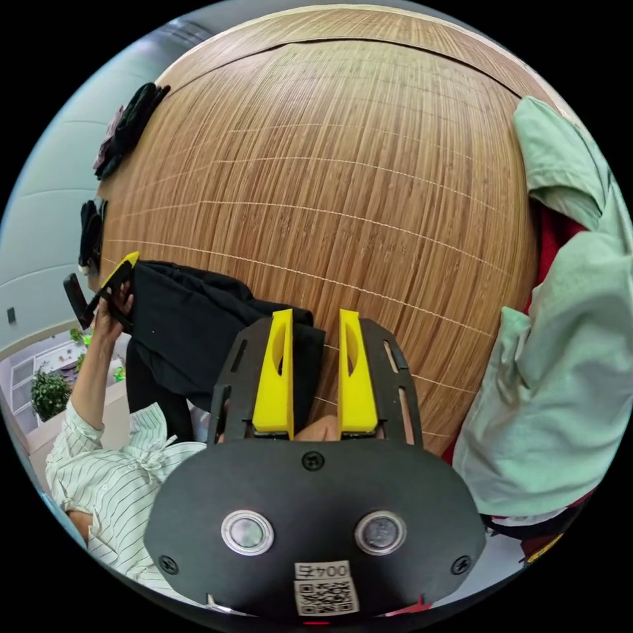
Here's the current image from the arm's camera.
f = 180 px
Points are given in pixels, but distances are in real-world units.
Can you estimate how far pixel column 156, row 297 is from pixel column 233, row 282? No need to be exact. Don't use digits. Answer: Sixteen centimetres.
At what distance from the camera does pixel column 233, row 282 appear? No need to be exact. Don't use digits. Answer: Twenty-one centimetres.
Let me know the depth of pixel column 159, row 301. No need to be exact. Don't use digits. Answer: Twenty-four centimetres.
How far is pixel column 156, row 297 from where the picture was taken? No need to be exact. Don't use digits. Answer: Twenty-four centimetres.
